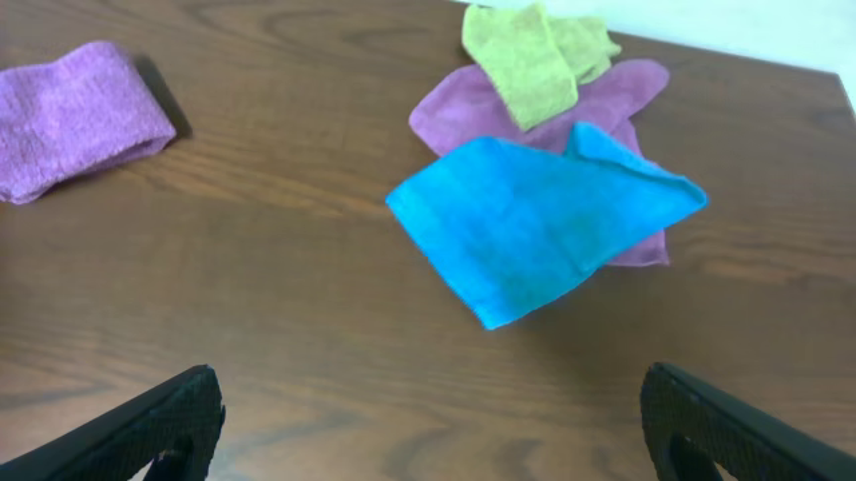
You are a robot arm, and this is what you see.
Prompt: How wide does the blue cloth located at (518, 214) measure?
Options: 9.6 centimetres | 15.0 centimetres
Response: 15.0 centimetres

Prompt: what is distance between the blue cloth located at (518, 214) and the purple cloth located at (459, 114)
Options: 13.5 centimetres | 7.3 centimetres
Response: 13.5 centimetres

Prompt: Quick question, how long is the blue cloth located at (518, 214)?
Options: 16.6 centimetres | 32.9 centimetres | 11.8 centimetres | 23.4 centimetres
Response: 23.4 centimetres

